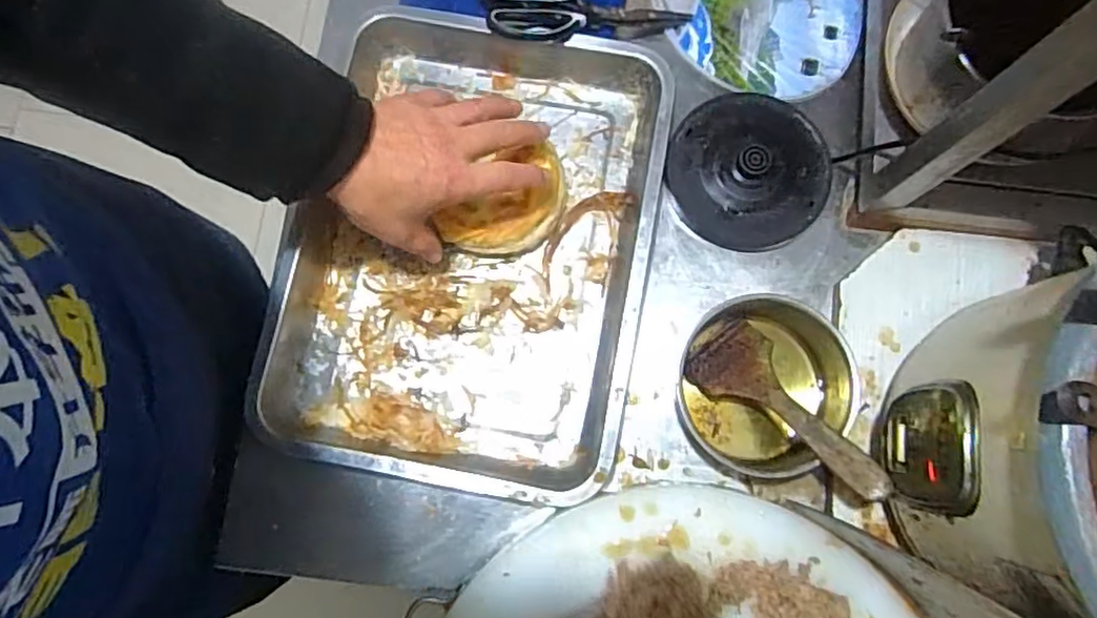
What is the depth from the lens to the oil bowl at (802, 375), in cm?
52.8
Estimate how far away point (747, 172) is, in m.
0.565
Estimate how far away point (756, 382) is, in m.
0.499
